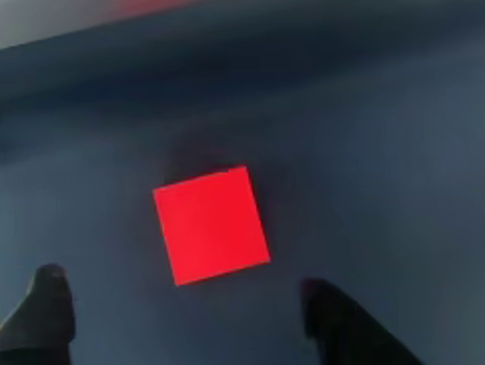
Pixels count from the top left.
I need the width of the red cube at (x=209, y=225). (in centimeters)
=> Probably around 3.1 cm.
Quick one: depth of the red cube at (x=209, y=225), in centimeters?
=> Somewhere near 15.1 cm.
